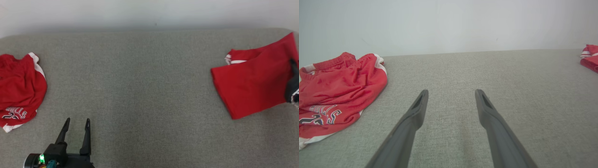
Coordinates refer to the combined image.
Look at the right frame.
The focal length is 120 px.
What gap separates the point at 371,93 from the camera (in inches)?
7.66

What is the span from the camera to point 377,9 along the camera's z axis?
0.436m

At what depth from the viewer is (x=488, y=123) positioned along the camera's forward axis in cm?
7.4

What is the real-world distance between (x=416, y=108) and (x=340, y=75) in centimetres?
24.2

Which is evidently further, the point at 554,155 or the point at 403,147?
the point at 554,155

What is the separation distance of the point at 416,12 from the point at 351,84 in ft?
1.217

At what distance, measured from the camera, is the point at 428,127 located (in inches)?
6.22

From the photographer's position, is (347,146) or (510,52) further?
(510,52)

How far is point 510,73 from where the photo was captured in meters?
0.253

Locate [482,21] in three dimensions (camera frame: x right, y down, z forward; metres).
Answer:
(0.142, -0.260, 0.484)

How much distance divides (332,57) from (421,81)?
55.8 cm

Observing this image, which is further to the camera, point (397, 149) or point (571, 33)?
point (571, 33)

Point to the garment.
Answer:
(593, 58)

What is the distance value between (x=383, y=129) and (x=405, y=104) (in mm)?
48

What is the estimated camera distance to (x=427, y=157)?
13.0 cm

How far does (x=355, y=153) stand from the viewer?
0.137 metres

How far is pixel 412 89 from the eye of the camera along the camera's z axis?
221 mm

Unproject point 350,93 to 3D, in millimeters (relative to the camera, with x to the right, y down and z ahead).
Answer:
(-157, 16, 182)
